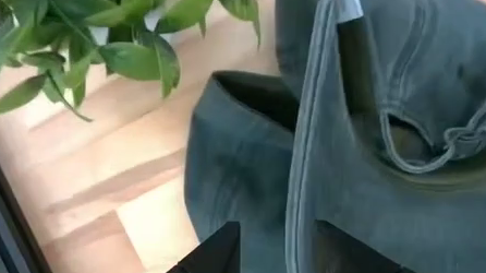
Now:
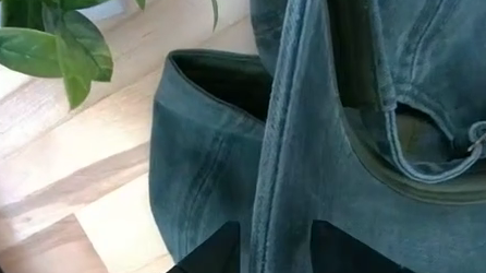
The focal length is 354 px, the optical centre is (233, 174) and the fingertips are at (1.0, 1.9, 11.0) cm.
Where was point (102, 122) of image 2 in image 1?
[145, 133]
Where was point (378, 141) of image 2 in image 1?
[375, 140]
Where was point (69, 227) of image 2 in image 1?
[109, 222]
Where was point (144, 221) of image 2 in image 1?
[177, 216]
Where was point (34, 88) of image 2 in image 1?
[89, 104]
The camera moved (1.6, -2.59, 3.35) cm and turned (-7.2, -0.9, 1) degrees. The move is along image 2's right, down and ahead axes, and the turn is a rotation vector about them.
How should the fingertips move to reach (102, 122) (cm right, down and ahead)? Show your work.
Match in image 1: (145, 133)
Lens distortion: small
Without the rotation = (145, 133) rotated by (7.2, 0.9, -1) degrees = (148, 89)
Disparity in x = 148 - 102 = 46 px
Pixels from centre = 148 - 233 = -85 px
Depth = (focal length * move right - pixels from centre * move ahead) / disparity = (354 * 1.6 - (-85) * 3.35) / 46 = (566.4 - (-284.75)) / 46 = 851.15 / 46 = 18.5 cm
Right of the camera = (x - centre x) * depth / focal length = (102 - 233) * 18.5 / 354 = -6.8 cm
Down from the camera = (y - centre y) * depth / focal length = (122 - 174) * 18.5 / 354 = -2.7 cm
From the fingertips = (right, down, depth) - fingertips = (-6.8, -2.7, 18.5) - (1.0, 1.9, 11.0) = (-7.8, -4.6, 7.5) cm
Is that point where the fingertips would close? no
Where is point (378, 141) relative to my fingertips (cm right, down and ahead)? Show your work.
Match in image 1: (375, 140)
Lens distortion: small
Without the rotation = (375, 140) rotated by (7.2, 0.9, -1) degrees = (384, 91)
Disparity in y = 91 - 141 = -50 px
Pixels from centre = 91 - 174 = -83 px
Depth = (focal length * move down - pixels from centre * move ahead) / disparity = (354 * (-2.59) - (-83) * 3.35) / (-50) = (-916.86 - (-278.05)) / (-50) = -638.81 / (-50) = 12.8 cm
Right of the camera = (x - centre x) * depth / focal length = (378 - 233) * 12.8 / 354 = 5.2 cm
Down from the camera = (y - centre y) * depth / focal length = (141 - 174) * 12.8 / 354 = -1.2 cm
From the fingertips = (right, down, depth) - fingertips = (5.2, -1.2, 12.8) - (1.0, 1.9, 11.0) = (4.2, -3.1, 1.8) cm
Is that point where the fingertips would close? no
